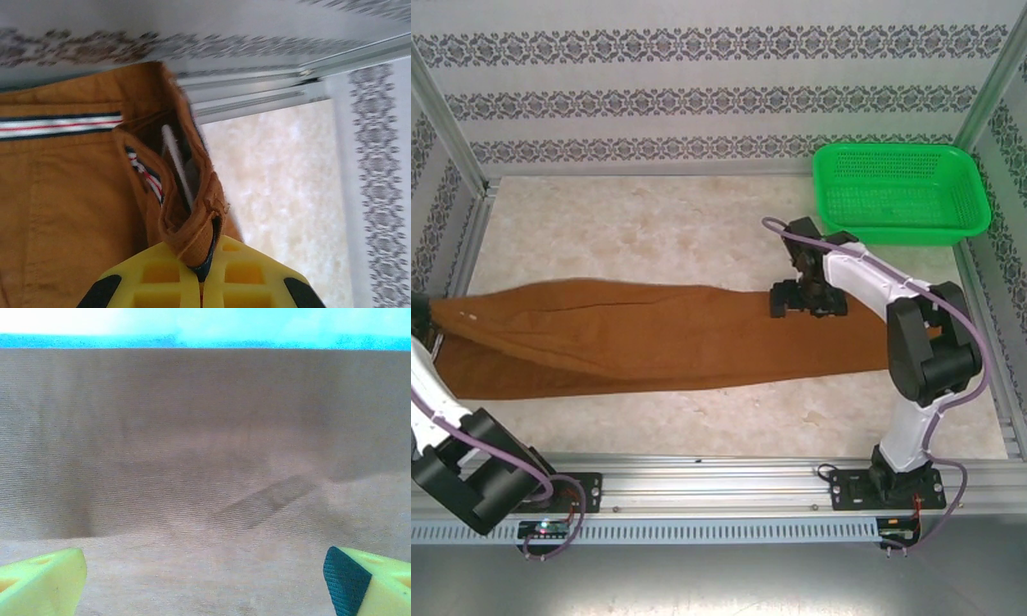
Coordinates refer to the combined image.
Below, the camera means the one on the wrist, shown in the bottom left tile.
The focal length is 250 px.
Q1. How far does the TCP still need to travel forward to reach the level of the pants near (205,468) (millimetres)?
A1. ~45 mm

